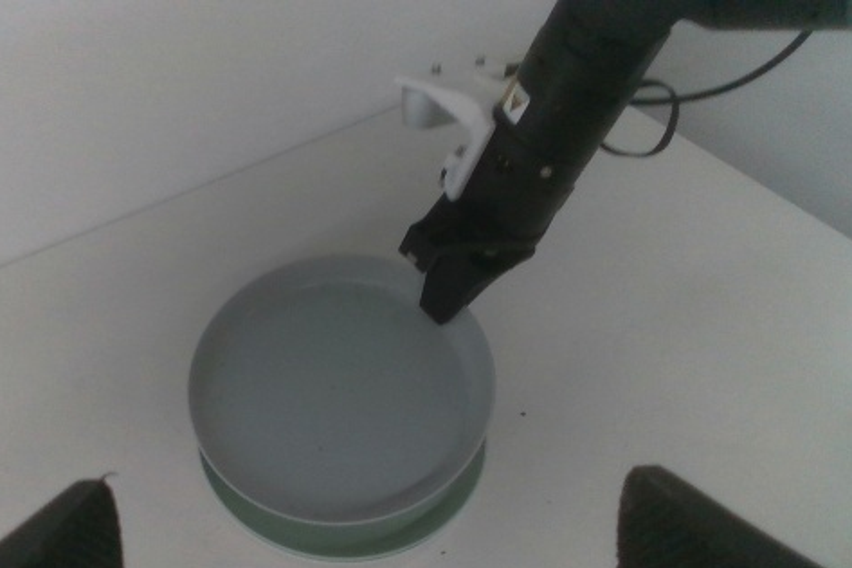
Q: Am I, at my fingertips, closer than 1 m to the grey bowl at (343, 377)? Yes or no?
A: yes
